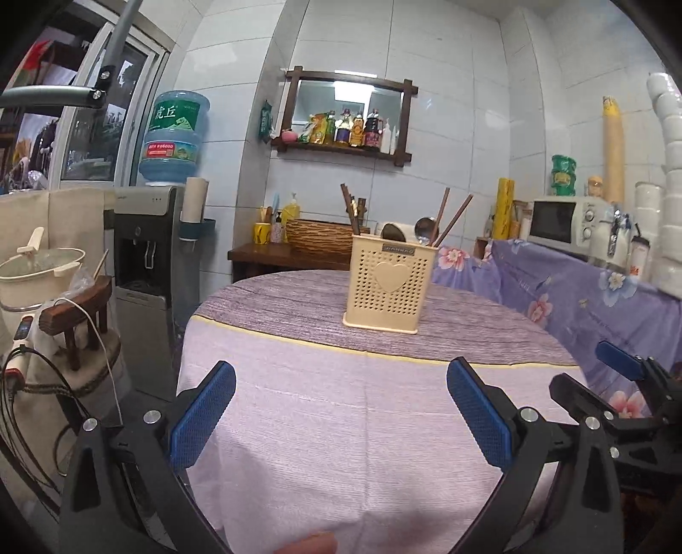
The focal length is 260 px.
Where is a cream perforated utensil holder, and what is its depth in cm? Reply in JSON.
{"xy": [389, 272], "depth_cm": 41.3}
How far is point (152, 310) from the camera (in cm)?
81.9
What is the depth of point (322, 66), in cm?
116.5
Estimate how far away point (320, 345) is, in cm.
36.8
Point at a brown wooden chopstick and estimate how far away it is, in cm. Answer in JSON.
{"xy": [437, 223], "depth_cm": 42.6}
